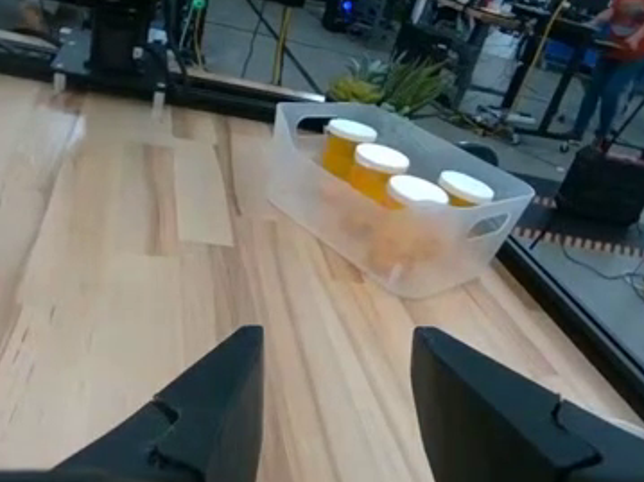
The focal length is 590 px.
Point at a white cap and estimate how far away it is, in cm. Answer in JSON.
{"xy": [467, 189], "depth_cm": 46.6}
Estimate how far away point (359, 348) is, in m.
0.365
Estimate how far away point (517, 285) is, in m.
0.499
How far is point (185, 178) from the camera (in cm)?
51.5
